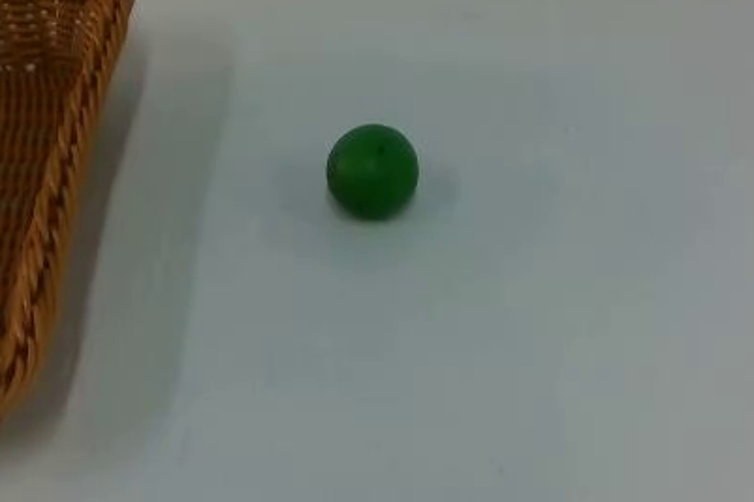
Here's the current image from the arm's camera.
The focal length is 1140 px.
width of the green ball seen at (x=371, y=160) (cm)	4.3
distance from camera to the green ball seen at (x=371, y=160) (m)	0.531
